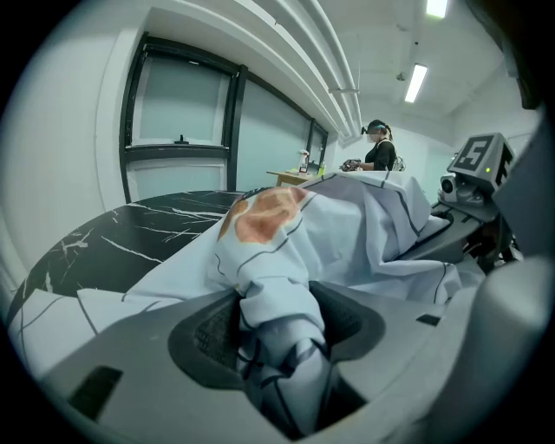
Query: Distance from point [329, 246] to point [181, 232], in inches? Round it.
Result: 9 inches
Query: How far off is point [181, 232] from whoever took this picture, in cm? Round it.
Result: 21 centimetres
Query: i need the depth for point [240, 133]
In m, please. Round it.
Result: 1.17 metres
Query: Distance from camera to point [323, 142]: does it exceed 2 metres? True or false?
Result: True
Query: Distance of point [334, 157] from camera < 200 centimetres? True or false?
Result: False
